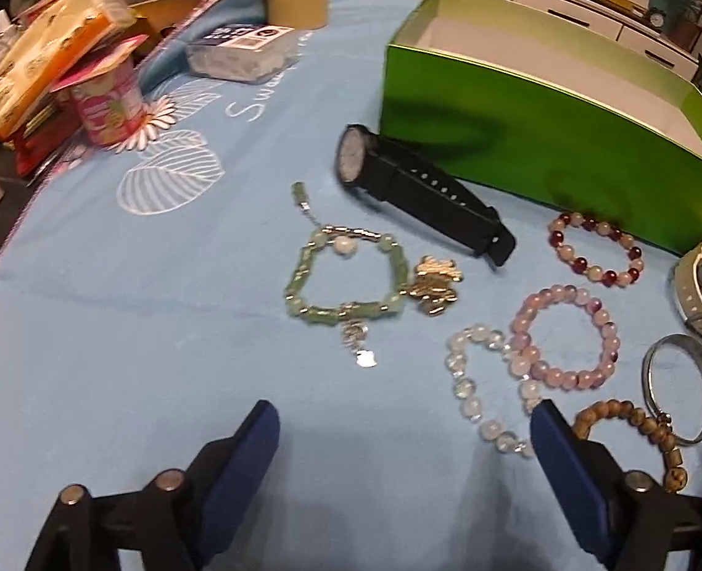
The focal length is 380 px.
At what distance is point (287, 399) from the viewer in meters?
0.139

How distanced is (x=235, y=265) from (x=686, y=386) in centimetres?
24.0

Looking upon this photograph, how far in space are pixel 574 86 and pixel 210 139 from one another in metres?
0.334

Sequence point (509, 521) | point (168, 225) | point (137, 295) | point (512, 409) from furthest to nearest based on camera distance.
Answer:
point (168, 225)
point (137, 295)
point (512, 409)
point (509, 521)

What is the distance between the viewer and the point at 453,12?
27.7 cm

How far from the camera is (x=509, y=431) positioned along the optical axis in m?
0.129

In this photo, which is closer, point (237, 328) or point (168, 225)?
point (237, 328)

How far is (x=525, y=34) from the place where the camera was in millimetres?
270

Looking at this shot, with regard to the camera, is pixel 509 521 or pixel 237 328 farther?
pixel 237 328

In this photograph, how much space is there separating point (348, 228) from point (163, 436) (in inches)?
4.95

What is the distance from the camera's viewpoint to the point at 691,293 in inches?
5.89

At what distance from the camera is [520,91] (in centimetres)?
15.0

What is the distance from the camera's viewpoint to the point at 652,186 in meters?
0.157

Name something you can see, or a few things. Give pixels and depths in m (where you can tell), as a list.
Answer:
- clear plastic case [240, 57]
- pink cup [108, 103]: 0.207 m
- green bracelet [342, 282]
- open green box [577, 134]: 0.155 m
- black watch [422, 195]: 0.171 m
- gold charm [435, 285]: 0.159 m

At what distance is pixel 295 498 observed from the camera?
0.119 metres

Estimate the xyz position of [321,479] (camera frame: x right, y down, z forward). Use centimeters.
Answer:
(-1.2, 6.9, 12.3)

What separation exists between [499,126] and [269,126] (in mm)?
146

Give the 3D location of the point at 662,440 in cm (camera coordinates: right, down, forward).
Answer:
(14.1, 7.1, 11.9)
